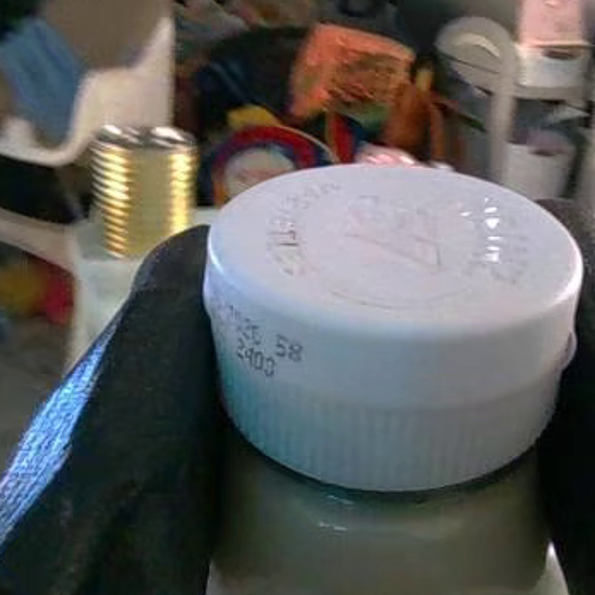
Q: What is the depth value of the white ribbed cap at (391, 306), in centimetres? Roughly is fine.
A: Approximately 6 cm
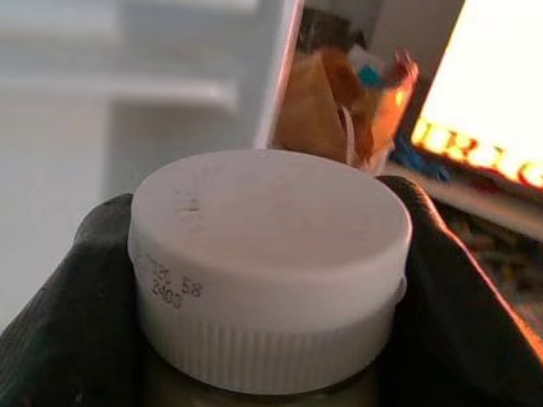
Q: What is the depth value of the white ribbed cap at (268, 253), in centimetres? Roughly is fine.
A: Approximately 6 cm
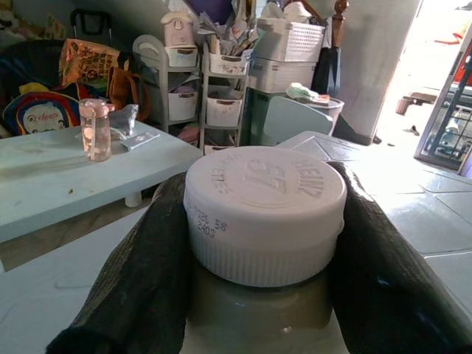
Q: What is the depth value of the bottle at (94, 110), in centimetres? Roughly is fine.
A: Approximately 85 cm
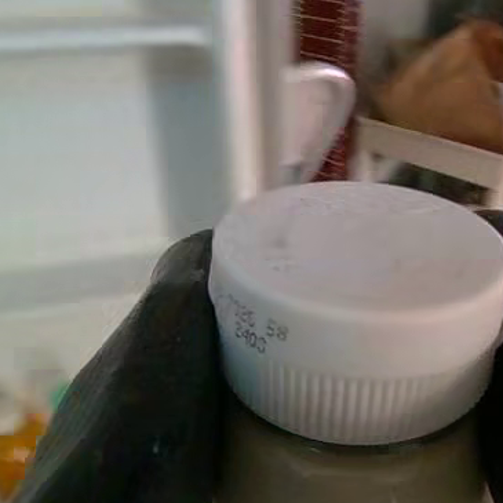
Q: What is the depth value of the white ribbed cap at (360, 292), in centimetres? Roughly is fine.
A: Approximately 6 cm
